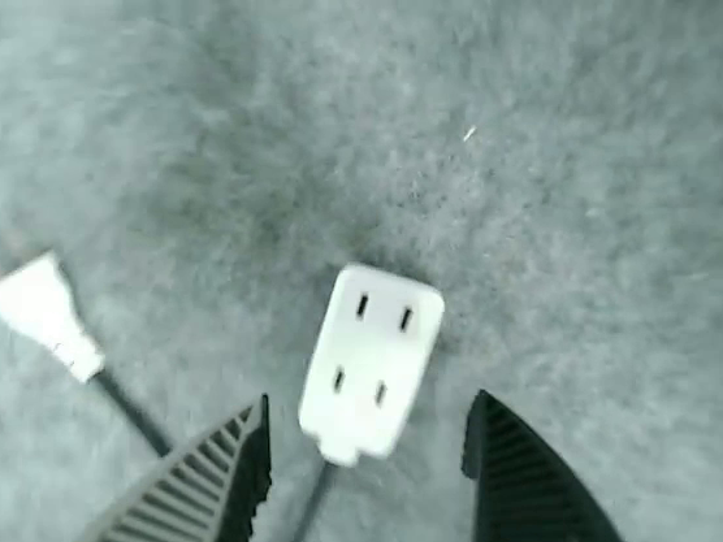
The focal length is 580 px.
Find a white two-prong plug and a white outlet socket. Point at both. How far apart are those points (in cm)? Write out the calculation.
White two-prong plug: pixel (42, 313), depth ≈ 18.7 cm
White outlet socket: pixel (373, 355), depth ≈ 15.9 cm
Difference across the image ≈ 10.4 cm
Depth difference = 18.7 - 15.9 = 2.8 cm
Straight-line distance = √(difference across the image² + depth difference²) = √(10.4² + 2.8²) = 10.8 cm
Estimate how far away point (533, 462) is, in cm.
10.0
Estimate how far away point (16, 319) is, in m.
0.19
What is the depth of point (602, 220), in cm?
16.1
